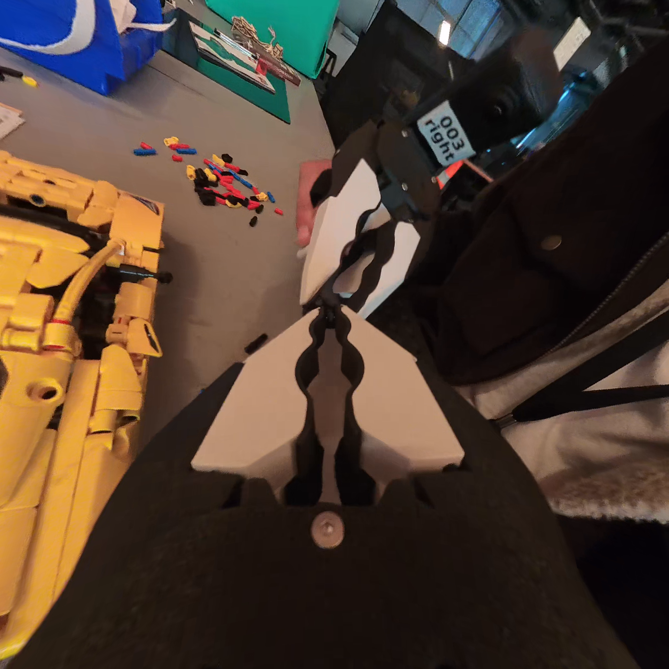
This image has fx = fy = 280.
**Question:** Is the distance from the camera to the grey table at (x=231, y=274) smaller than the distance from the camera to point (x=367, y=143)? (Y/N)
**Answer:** N

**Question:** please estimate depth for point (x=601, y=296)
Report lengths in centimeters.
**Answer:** 21 cm

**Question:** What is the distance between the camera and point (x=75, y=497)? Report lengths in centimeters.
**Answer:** 9 cm

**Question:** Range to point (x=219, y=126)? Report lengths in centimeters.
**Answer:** 42 cm

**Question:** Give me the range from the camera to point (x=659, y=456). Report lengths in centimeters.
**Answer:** 18 cm

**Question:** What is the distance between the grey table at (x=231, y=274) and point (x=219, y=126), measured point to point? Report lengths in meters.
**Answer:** 0.32 m

